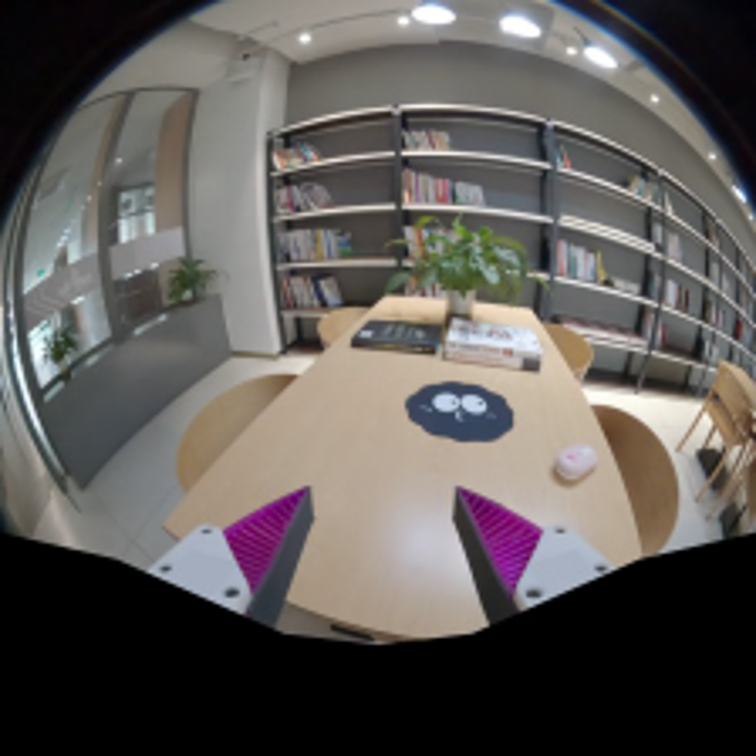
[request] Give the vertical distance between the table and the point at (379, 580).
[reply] 0.0cm.
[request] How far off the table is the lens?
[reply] 34.1cm.
